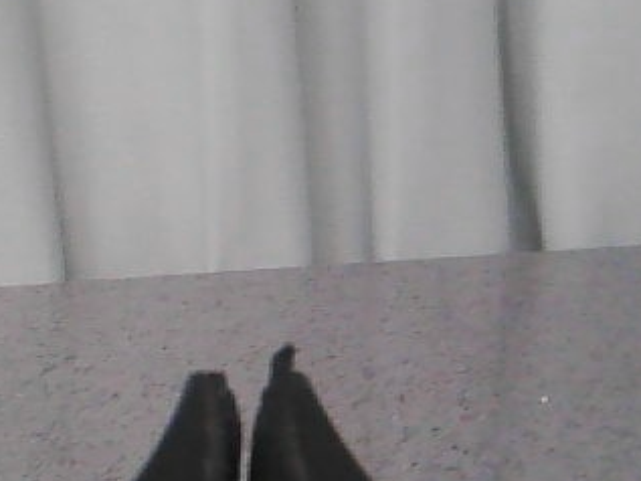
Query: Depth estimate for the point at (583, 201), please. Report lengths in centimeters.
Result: From the viewpoint of this photo, the point at (583, 201) is 67.2 centimetres away.
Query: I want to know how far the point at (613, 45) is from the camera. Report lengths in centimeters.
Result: Seen from the camera, the point at (613, 45) lies at a depth of 63.8 centimetres.
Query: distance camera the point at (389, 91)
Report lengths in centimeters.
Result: The estimated depth of the point at (389, 91) from the camera is 61.9 centimetres.
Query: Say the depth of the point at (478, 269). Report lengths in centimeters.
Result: The picture puts the point at (478, 269) at a depth of 63.3 centimetres.
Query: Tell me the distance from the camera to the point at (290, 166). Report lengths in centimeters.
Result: The picture puts the point at (290, 166) at a depth of 61.8 centimetres.
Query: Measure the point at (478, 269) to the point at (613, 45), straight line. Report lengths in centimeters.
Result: Measured point to point, the point at (478, 269) and the point at (613, 45) are 16.6 centimetres apart.
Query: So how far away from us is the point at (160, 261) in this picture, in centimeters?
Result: The z-distance from the camera to the point at (160, 261) is 64.0 centimetres.
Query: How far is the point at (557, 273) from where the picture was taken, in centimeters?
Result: The camera sees the point at (557, 273) at a depth of 63.0 centimetres.
